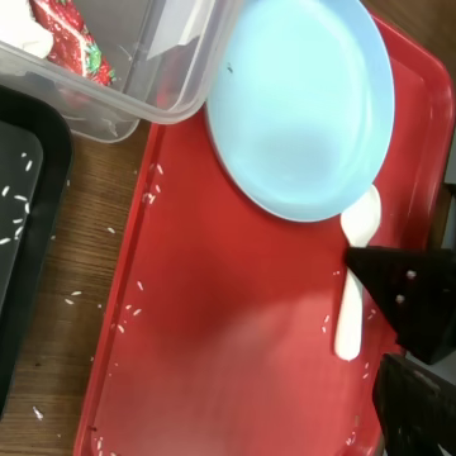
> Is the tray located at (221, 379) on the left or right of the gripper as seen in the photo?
right
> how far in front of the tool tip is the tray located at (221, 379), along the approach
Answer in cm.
16.6 centimeters
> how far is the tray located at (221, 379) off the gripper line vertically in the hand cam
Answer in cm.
17.4 centimeters down
